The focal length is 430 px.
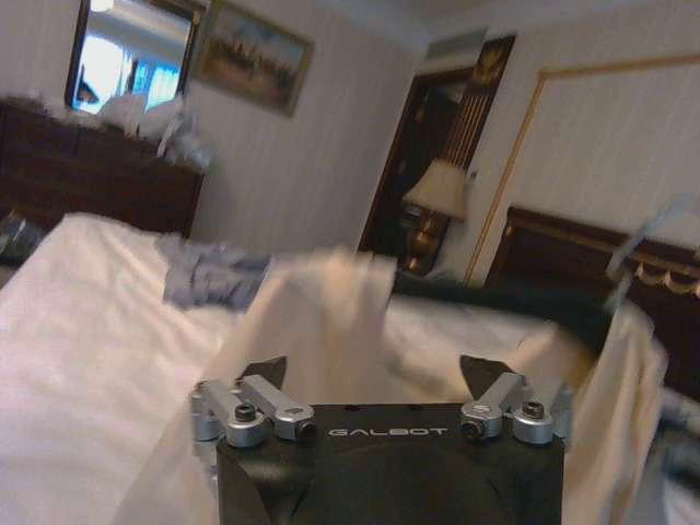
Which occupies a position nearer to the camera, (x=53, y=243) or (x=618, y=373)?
(x=618, y=373)

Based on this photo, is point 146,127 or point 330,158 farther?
point 330,158

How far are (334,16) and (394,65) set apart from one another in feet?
2.145

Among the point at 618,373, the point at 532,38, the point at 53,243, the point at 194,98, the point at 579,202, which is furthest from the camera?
the point at 194,98

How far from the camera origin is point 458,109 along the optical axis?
3135 mm

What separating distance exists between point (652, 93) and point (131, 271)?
2.277 metres

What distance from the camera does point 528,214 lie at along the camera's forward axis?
7.706ft

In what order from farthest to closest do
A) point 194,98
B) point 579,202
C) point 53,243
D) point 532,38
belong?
point 194,98 → point 532,38 → point 579,202 → point 53,243

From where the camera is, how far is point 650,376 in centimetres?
32.1

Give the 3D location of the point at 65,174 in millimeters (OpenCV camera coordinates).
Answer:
(-1766, -576, 2624)

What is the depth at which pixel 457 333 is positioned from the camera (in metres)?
1.475

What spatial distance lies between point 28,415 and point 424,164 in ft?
11.684

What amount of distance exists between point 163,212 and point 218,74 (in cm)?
116.7

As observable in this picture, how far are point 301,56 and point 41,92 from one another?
1.843 metres

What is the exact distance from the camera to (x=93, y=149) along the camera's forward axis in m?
2.646

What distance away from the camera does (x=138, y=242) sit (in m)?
1.472

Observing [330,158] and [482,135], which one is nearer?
[482,135]

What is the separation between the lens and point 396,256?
13.073 ft

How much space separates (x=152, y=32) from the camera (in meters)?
2.966

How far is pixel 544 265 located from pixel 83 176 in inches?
108.73

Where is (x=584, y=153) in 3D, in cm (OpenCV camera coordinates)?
(119.1, -58.8, 219.7)

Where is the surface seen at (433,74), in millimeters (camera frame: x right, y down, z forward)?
(678, -1613, 3581)

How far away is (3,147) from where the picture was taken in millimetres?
2470
